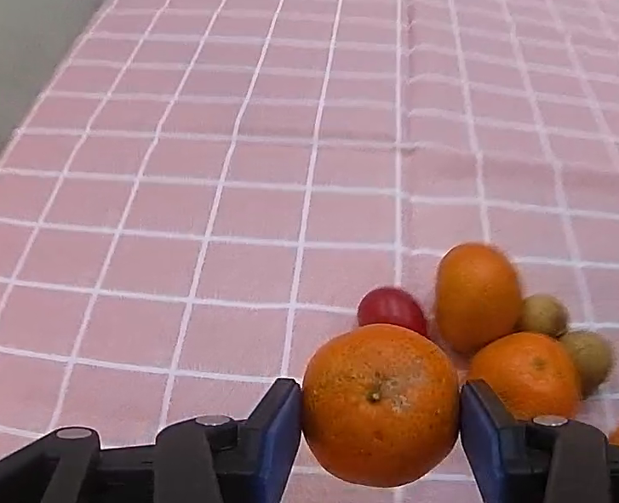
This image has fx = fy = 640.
Operator: Estimate how far the pink cloth seen at <385, 60> lies from the surface at <532, 195> in the physical scene.
Robot: about 5.9 inches
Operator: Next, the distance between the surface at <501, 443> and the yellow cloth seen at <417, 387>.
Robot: yellow cloth not visible
